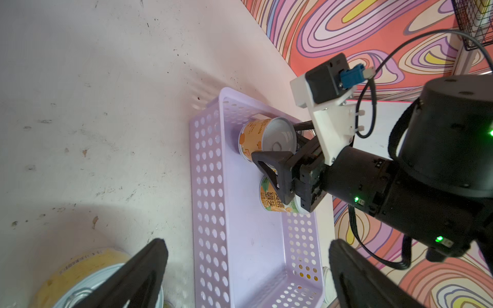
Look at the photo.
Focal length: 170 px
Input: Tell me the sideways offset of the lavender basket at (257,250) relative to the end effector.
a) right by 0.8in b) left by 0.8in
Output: a)
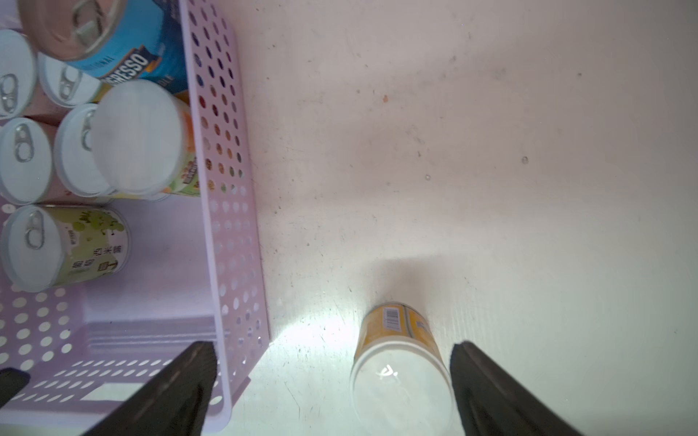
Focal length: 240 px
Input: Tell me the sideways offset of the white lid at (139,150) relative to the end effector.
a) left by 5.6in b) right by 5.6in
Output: a)
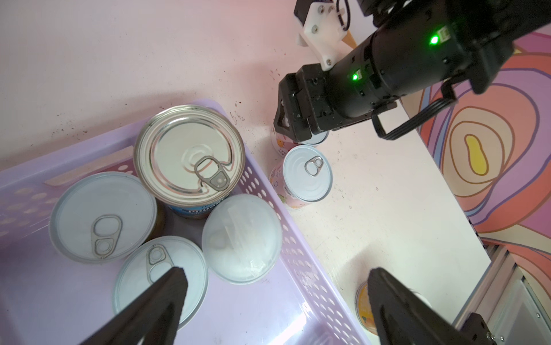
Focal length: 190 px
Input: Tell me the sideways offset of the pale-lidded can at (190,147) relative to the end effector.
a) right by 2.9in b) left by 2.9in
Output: b)
